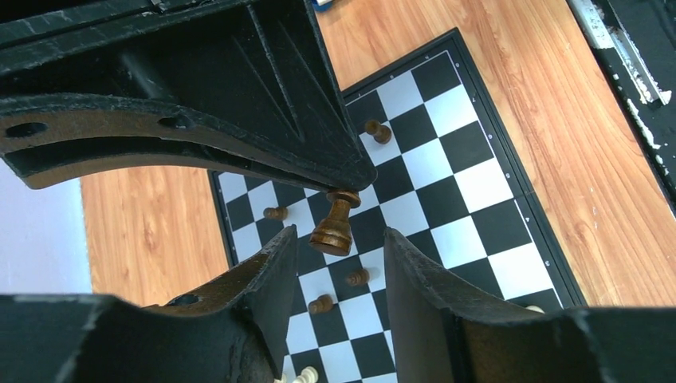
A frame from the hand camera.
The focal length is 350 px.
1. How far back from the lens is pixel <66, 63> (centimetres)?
Approximately 8.0cm.
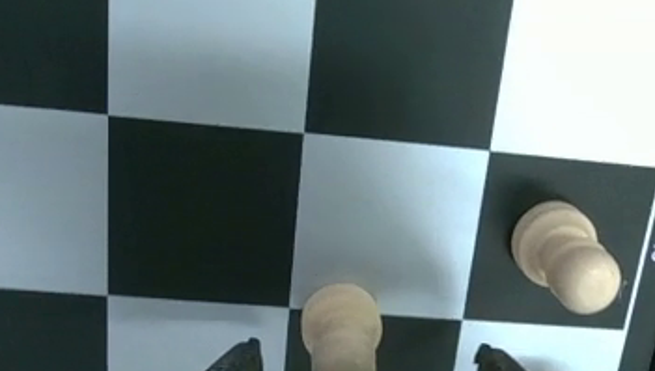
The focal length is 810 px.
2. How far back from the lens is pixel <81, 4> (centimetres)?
Approximately 14.6cm.
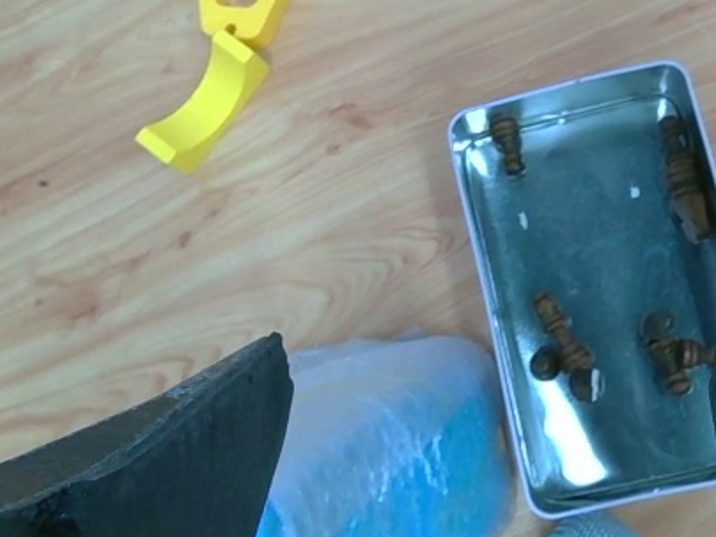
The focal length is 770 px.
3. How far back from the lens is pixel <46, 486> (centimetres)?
Approximately 8.4cm.
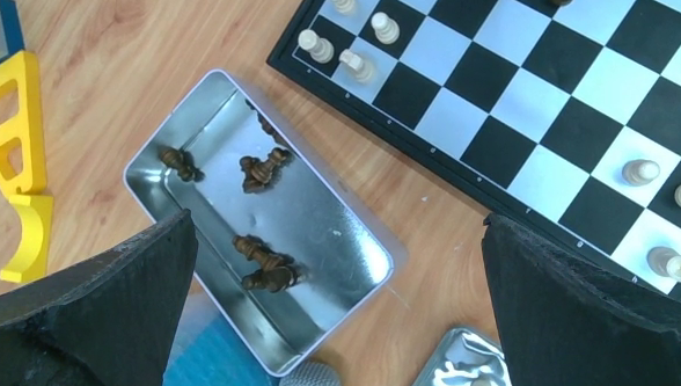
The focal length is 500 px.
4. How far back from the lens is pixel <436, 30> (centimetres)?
Approximately 33.0cm.
